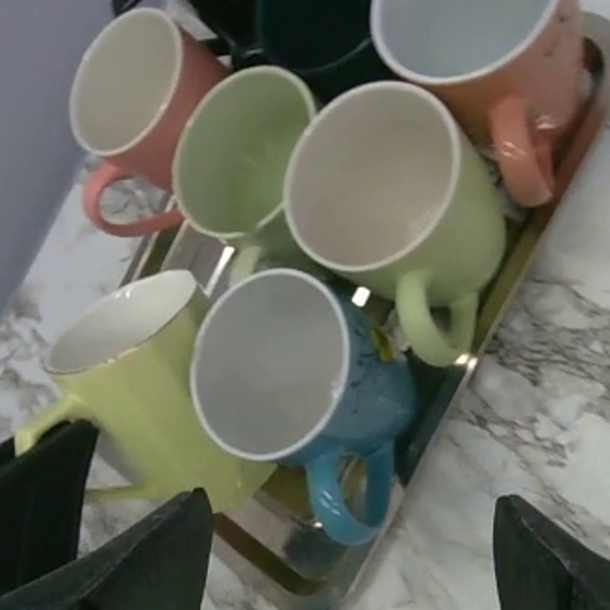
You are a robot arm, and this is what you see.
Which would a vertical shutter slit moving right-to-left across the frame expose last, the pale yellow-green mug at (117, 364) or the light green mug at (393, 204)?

the pale yellow-green mug

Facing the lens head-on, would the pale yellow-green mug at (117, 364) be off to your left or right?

right

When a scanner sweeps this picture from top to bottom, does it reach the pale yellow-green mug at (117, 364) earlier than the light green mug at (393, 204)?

no

